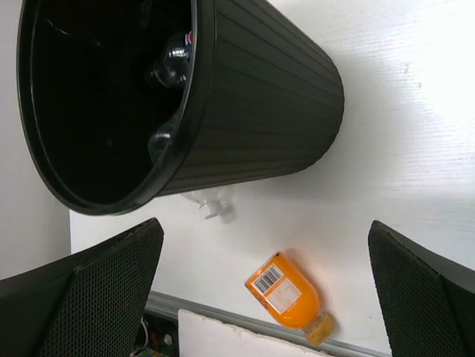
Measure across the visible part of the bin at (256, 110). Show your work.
Physical span ~ 32.8 cm
Opposite edges: (19, 91), (342, 91)
Span in pixels = 342 - 19 = 323 px
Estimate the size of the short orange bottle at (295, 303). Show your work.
Physical span ~ 11.5 cm
Opposite edges: (262, 266), (325, 337)
Span in pixels = sqrt((325 - 262)**2 + (337 - 266)**2) = 95 px
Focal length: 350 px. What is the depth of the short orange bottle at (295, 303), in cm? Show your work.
Depth = focal length * physical span / span in pixels = 350 * 11.5 / 95 = 42.4 cm
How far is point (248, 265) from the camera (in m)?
0.521
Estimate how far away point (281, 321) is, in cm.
42.0
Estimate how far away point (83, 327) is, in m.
0.091
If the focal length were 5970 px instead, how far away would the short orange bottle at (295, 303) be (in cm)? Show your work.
Depth = focal length * physical span / span in pixels = 5970 * 11.5 / 95 = 722.7 cm
